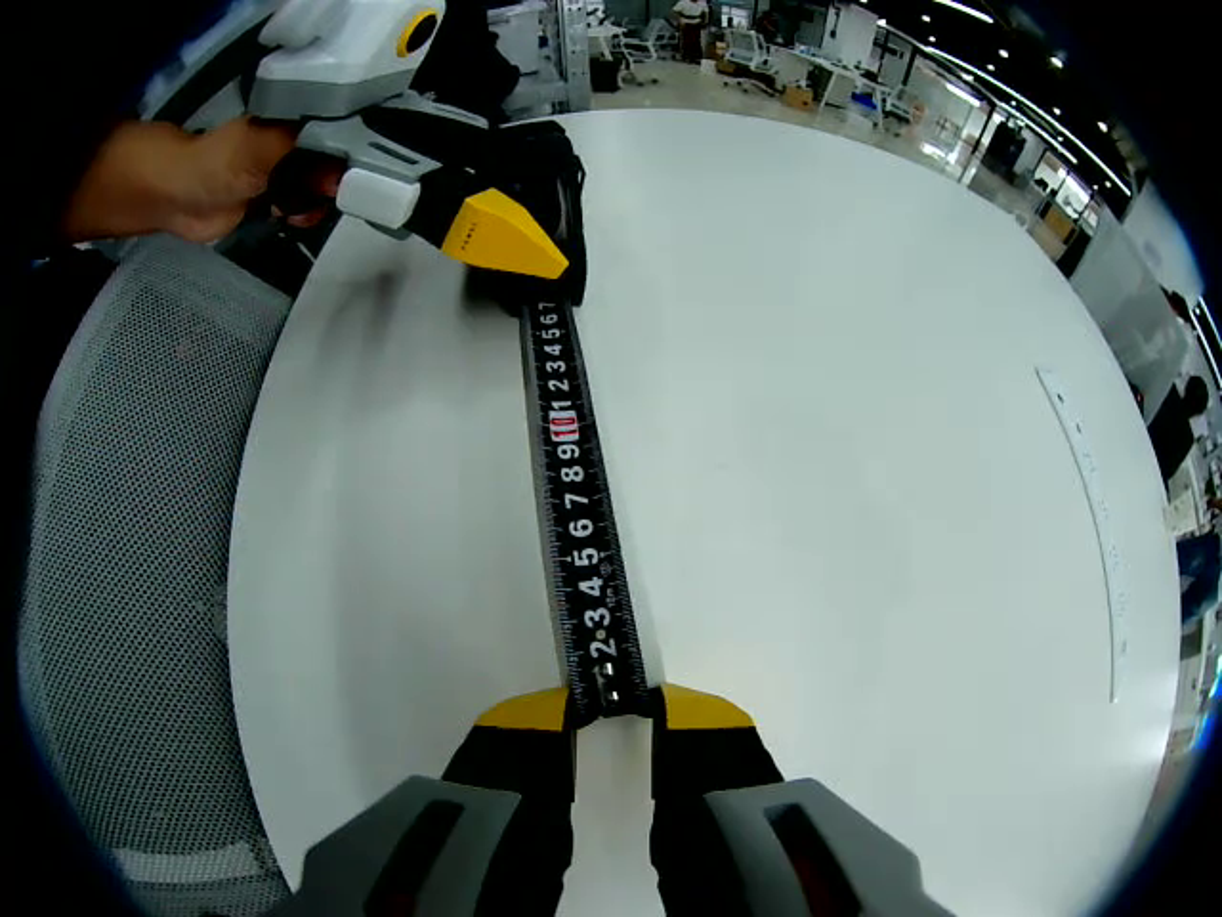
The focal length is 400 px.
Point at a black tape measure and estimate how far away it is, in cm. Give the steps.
Pixel: (587, 581)
Edge pixels: (540, 517), (612, 505)
Apparent size = sqrt((612 - 540)**2 + (517 - 505)**2) = 73 px
Physical size ~ 2.3 cm
Depth = focal length * physical size / apparent size = 400 * 2.3 / 73 = 12.6 cm
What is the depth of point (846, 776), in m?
0.104
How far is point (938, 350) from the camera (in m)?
0.169
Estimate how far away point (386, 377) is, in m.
0.168
